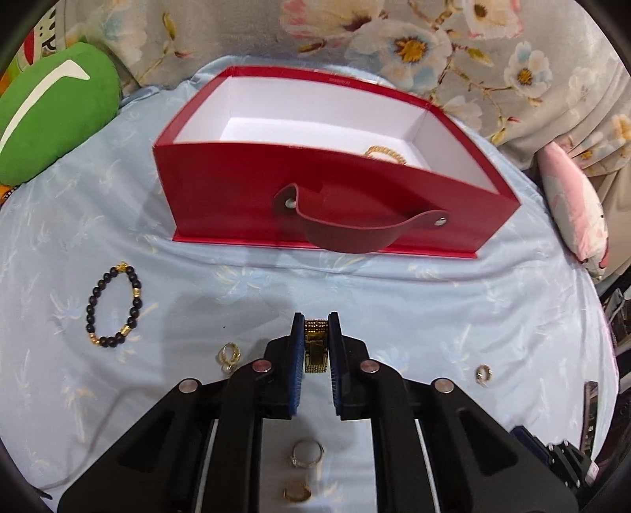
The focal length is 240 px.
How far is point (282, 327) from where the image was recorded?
16.0cm

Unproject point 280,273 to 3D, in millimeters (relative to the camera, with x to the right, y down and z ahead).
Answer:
(-27, 13, 183)

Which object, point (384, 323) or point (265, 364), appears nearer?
point (265, 364)

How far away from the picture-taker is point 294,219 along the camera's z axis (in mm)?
181

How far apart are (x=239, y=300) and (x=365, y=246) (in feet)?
0.31

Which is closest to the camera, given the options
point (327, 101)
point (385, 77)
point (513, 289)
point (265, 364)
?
point (265, 364)

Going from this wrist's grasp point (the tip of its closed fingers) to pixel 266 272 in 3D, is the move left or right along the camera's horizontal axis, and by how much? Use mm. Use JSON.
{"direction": "left", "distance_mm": 37}

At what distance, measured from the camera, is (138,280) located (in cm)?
15.1

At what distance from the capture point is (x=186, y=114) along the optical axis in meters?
0.16

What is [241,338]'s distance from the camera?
150 mm

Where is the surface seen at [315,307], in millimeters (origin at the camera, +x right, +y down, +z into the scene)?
(0, 37, 173)

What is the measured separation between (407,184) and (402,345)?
0.391ft

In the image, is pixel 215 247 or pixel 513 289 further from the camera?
pixel 513 289

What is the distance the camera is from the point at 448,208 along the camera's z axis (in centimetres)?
18.0

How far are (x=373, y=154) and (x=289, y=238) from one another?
20.5 cm

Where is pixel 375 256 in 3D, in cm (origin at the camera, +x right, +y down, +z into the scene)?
(5.4, 0.0, 21.3)

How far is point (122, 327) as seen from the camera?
130 millimetres

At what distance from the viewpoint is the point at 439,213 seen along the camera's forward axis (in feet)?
0.59

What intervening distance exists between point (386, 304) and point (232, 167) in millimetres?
151

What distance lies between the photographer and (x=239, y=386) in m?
0.07

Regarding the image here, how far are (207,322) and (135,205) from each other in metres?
0.15

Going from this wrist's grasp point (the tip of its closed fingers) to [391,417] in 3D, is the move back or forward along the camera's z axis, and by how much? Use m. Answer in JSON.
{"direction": "back", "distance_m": 0.077}

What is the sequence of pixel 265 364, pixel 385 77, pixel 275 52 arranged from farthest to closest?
pixel 385 77 > pixel 275 52 > pixel 265 364

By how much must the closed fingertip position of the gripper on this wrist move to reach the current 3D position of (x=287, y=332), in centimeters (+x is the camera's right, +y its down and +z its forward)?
(-1.9, 1.7, 2.9)

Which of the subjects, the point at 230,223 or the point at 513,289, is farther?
the point at 513,289

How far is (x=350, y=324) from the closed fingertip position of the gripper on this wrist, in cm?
5.0

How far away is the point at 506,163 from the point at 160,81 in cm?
82.8
